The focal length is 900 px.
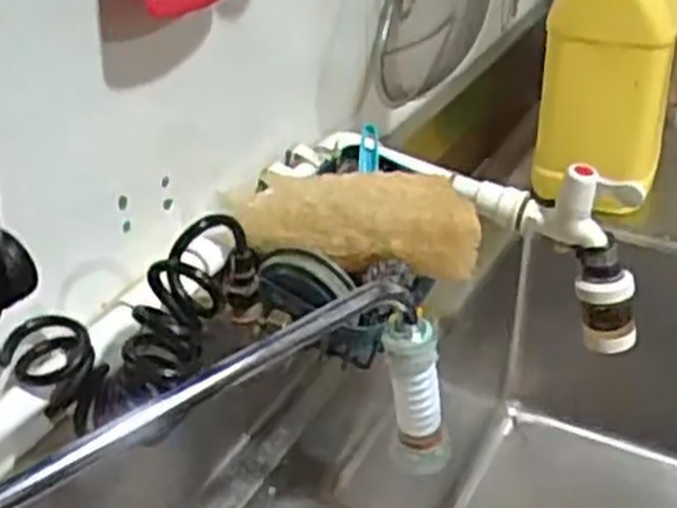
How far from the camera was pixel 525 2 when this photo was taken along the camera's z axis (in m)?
1.118

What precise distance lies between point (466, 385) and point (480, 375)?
0.071 feet

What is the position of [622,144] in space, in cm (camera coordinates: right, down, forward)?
(29.9, -11.5, 94.0)

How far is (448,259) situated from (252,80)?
20.4cm

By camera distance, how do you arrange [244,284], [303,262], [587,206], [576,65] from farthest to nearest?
[576,65] > [587,206] > [303,262] > [244,284]

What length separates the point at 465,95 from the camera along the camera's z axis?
0.989m

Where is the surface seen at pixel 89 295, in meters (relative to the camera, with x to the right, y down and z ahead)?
(-0.155, 0.025, 0.567)

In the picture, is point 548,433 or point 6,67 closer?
point 6,67

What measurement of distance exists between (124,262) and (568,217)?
1.060 ft

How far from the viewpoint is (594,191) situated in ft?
2.141

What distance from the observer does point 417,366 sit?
546 mm

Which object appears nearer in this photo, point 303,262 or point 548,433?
point 303,262

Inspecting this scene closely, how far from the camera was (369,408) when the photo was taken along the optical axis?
0.756 metres

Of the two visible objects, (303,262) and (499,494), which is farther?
(499,494)

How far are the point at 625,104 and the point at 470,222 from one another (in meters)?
0.400

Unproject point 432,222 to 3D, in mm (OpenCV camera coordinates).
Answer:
(61, -21, 587)

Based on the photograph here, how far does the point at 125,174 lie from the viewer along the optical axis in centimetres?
56.1

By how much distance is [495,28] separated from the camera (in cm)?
112.9

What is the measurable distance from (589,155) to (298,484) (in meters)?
0.492

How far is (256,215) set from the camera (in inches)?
23.58

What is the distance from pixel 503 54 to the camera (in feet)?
3.304

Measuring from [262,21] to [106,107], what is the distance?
6.39 inches

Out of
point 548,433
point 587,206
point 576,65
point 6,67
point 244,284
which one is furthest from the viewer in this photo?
point 548,433
